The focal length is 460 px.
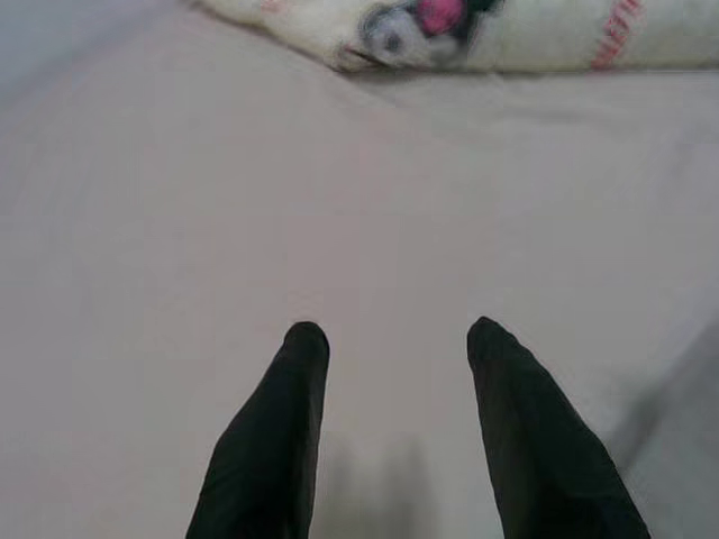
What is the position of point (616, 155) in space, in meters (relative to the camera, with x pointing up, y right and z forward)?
(0.103, 0.228, 0.404)

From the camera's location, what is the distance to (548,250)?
14.28 inches

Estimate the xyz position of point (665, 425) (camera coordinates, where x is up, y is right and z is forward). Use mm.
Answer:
(-101, 198, 294)

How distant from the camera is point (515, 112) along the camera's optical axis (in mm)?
450

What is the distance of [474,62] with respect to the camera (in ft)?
1.562

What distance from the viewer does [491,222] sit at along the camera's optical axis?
384 mm

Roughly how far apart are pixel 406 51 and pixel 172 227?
11.68 inches

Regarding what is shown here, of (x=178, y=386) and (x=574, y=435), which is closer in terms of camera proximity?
(x=574, y=435)

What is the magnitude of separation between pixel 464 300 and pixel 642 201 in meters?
0.176

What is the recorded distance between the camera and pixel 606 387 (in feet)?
1.007

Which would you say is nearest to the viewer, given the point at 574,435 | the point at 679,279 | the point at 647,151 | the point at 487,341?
the point at 574,435

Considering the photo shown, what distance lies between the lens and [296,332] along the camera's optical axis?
3.84 inches

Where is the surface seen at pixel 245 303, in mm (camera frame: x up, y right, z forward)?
(-28, -97, 376)

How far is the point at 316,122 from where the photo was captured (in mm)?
490

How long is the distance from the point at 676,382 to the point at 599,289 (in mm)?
79

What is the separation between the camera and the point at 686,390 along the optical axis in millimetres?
302

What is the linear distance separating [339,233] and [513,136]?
19.4 cm

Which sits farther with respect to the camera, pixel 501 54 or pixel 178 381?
pixel 501 54

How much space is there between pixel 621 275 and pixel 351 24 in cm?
36.9

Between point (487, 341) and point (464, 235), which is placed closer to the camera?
point (487, 341)

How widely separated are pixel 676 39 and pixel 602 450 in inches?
19.68

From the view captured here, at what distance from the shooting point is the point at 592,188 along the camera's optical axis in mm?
389

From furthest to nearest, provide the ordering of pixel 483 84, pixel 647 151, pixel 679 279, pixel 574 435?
pixel 483 84 > pixel 647 151 > pixel 679 279 > pixel 574 435
